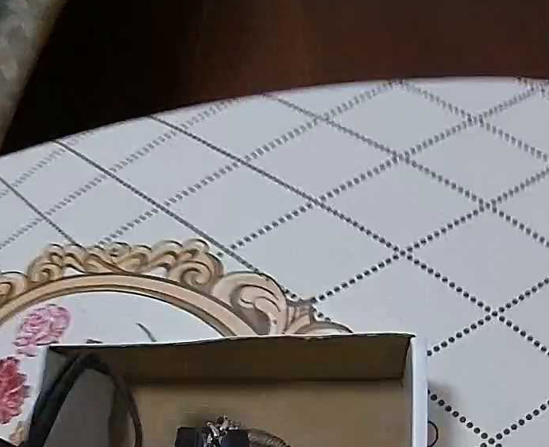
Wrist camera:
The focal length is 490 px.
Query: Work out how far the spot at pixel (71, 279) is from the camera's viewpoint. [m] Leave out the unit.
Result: 0.32
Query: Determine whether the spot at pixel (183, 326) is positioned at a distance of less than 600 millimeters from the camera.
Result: yes
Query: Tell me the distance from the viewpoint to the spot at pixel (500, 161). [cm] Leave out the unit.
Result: 29
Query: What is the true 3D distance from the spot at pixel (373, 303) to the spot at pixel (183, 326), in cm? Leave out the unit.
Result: 11
